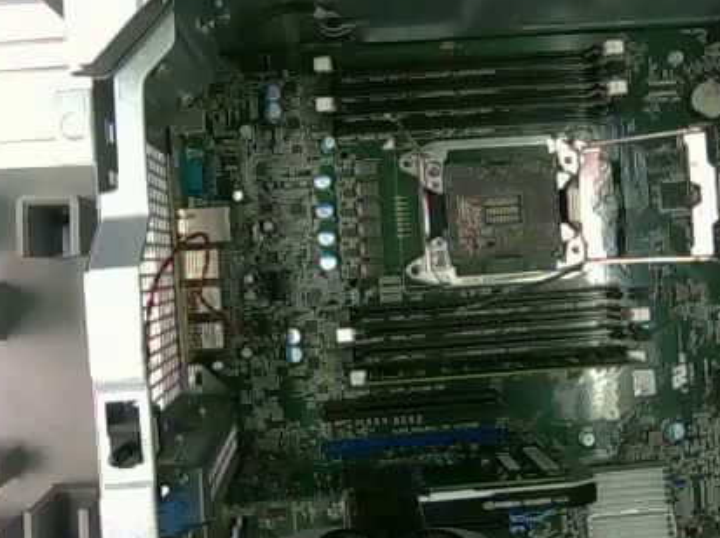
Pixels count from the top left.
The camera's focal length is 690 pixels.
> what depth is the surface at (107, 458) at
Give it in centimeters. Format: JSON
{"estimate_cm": 20}
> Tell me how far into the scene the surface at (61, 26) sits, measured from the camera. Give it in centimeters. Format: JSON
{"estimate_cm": 37}
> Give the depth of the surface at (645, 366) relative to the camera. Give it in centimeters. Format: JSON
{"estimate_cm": 37}
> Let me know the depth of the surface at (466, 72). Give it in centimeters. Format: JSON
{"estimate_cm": 36}
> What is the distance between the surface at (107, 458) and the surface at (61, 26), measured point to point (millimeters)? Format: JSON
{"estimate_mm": 263}
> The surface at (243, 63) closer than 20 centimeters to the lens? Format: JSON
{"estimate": false}
